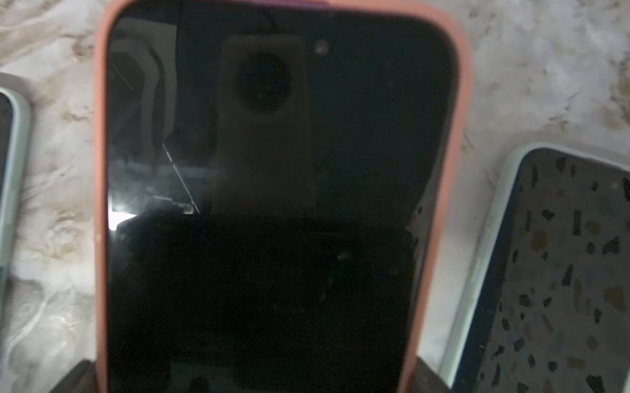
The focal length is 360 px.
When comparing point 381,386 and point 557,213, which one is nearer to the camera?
point 381,386

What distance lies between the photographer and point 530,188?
191mm

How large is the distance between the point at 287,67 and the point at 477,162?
0.498ft

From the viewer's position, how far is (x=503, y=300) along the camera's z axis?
19.2 centimetres

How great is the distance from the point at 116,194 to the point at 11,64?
16.9cm

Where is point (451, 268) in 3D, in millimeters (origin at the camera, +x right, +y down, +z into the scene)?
(66, 33, 200)

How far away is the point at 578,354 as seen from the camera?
19.6 centimetres

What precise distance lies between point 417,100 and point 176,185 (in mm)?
52

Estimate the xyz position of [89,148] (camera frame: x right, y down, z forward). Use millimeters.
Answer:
(-121, -24, 176)

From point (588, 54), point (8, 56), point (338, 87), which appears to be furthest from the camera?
point (588, 54)

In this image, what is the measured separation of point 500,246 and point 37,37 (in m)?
0.256

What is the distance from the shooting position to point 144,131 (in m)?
0.070

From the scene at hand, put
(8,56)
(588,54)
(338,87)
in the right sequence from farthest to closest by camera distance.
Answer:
(588,54) → (8,56) → (338,87)

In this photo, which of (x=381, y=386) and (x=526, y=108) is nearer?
(x=381, y=386)

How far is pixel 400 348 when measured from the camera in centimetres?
8.6

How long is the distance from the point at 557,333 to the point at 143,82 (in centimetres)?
20.7

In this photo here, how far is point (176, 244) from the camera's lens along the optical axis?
76mm

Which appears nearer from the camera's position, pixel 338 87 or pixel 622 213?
pixel 338 87

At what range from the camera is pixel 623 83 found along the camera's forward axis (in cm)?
20.2

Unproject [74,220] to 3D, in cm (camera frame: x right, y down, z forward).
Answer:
(-13.0, 1.2, 17.8)

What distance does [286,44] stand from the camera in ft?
0.234

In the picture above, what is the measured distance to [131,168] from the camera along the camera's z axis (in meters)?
0.071

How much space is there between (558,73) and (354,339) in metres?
0.180
